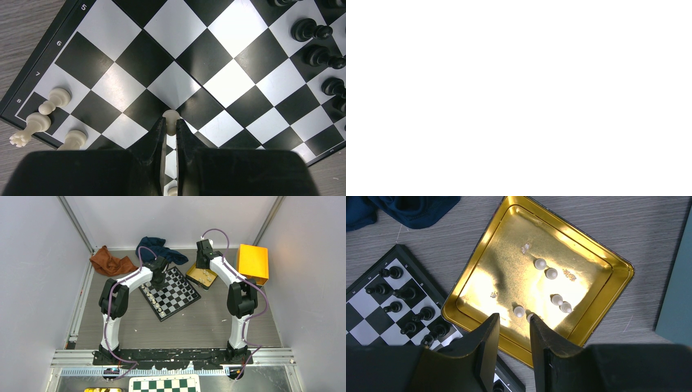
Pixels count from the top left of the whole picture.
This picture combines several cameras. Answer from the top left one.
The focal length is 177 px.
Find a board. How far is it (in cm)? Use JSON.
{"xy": [142, 57], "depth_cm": 13.1}
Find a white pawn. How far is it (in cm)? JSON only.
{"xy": [171, 116], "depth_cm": 13.9}
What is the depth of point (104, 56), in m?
0.13
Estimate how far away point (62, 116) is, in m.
0.15
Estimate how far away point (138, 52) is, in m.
0.13
